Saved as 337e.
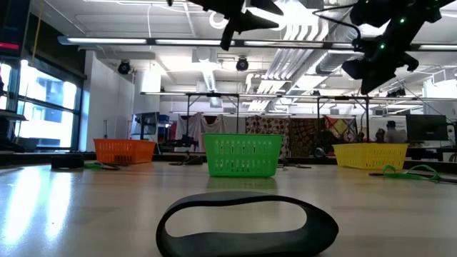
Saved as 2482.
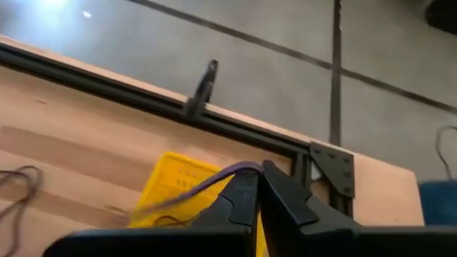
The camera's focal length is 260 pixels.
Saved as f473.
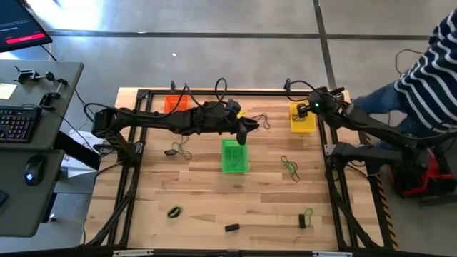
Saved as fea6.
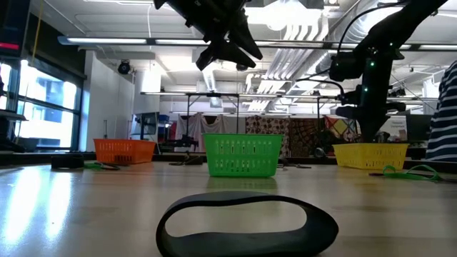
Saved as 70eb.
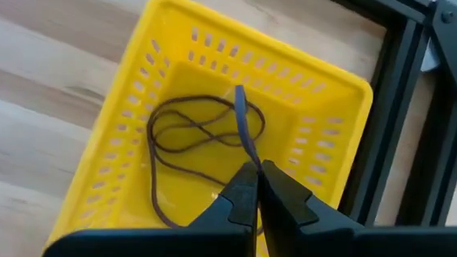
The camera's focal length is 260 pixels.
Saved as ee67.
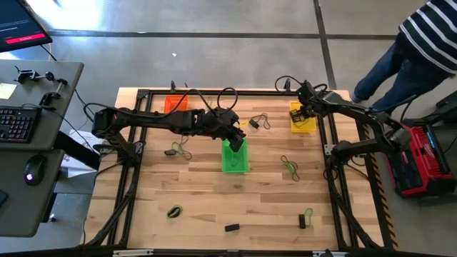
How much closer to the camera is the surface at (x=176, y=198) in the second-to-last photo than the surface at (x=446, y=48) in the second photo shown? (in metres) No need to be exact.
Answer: 2.2 metres.
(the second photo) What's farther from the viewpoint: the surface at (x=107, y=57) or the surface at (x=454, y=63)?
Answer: The surface at (x=454, y=63).
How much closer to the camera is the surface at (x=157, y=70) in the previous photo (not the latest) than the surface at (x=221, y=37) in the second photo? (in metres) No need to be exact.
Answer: 1.6 metres.
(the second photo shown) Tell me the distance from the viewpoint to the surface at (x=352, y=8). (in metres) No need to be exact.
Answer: 2.4 metres.
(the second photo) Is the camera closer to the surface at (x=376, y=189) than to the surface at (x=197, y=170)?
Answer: No.
